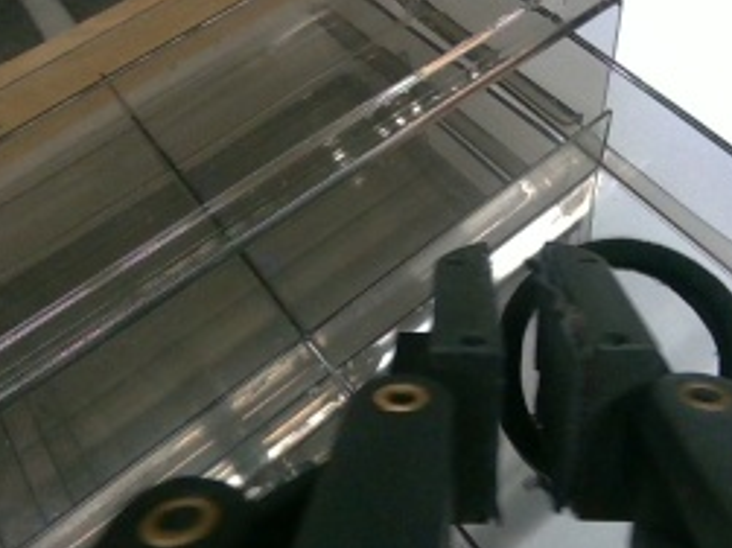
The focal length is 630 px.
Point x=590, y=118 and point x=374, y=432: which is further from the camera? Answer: point x=590, y=118
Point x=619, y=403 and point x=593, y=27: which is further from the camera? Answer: point x=593, y=27
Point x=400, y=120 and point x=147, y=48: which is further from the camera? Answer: point x=147, y=48
